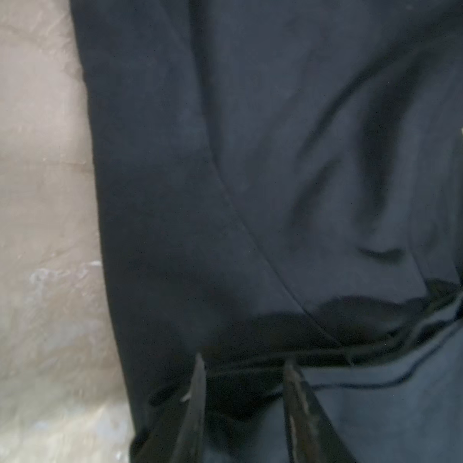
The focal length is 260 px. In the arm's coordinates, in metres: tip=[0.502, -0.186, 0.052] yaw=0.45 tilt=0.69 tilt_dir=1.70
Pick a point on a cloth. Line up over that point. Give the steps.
Cloth: pixel (292, 222)
Spot straight below the gripper: (227, 352)
Offset right in the image ~ 0.031 m
Offset up in the image ~ 0.058 m
Image right, in the arm's axes = (cos(yaw), sin(yaw)) = (cos(0.45), sin(0.45)) = (0.900, 0.435)
Image up, in the arm's axes = (-sin(yaw), cos(yaw)) = (-0.435, 0.900)
Move = offset right * image right + offset up * image up = 0.031 * (0.900, 0.435) + 0.058 * (-0.435, 0.900) = (0.003, 0.066) m
Target = tip + move = (0.502, -0.186) + (0.003, 0.066) = (0.505, -0.120) m
Distance to move = sqrt(0.003**2 + 0.066**2) = 0.066 m
Lined up before the move (within 0.02 m)? 0.066 >= 0.02, so no
